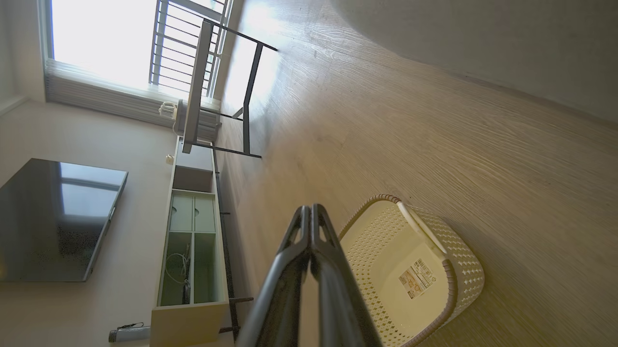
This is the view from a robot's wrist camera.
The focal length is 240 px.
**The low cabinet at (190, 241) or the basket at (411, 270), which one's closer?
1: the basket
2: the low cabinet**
1

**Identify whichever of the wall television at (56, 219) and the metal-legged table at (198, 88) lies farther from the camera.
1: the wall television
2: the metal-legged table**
1

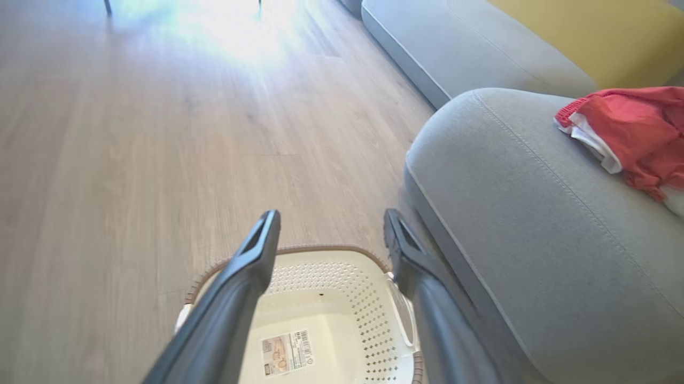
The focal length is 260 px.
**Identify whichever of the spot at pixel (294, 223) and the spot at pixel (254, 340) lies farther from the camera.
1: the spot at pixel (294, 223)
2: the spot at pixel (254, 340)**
1

